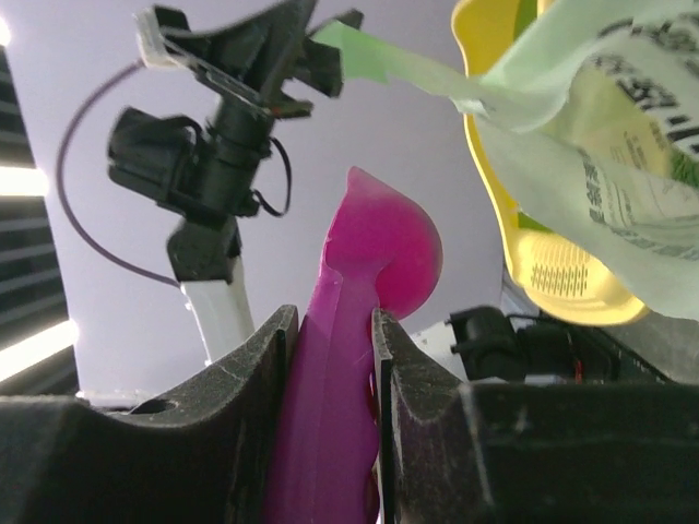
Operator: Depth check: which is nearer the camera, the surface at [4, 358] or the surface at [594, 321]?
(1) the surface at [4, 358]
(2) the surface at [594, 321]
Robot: (2) the surface at [594, 321]
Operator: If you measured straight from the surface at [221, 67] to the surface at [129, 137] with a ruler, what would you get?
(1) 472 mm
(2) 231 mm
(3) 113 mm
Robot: (3) 113 mm
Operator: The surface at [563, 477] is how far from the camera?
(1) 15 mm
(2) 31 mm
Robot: (2) 31 mm
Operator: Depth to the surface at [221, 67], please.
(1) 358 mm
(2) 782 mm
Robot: (1) 358 mm
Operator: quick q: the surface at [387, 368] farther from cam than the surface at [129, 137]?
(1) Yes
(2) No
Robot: (2) No
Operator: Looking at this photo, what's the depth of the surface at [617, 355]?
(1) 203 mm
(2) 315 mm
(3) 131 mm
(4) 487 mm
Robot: (4) 487 mm
